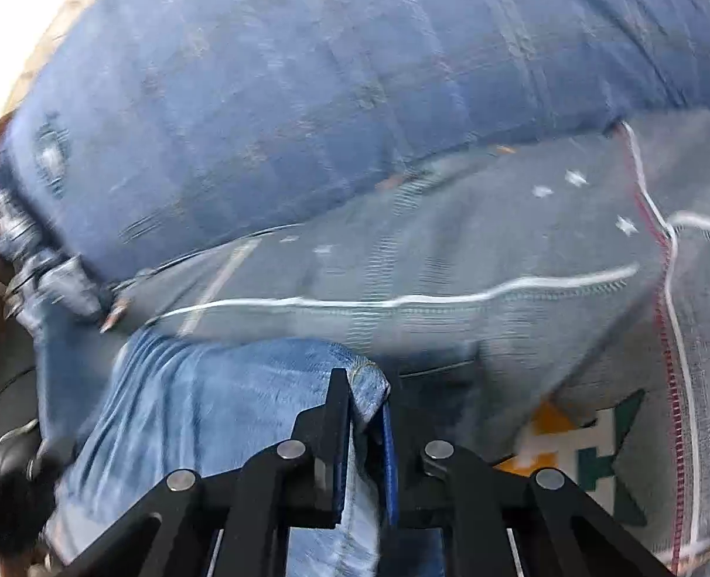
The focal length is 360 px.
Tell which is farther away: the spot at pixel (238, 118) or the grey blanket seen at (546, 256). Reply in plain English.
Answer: The spot at pixel (238, 118) lies farther out.
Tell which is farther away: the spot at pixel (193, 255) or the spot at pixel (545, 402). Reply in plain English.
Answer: The spot at pixel (193, 255) lies farther out.
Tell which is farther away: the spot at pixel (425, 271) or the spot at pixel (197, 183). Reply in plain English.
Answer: The spot at pixel (197, 183) lies farther out.
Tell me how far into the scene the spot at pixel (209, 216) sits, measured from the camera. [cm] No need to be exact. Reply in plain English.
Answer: About 43cm.
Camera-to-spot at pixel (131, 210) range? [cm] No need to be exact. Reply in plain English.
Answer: It's roughly 45cm from the lens.
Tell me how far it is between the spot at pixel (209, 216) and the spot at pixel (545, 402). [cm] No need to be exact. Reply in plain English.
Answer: Straight line: 42cm.
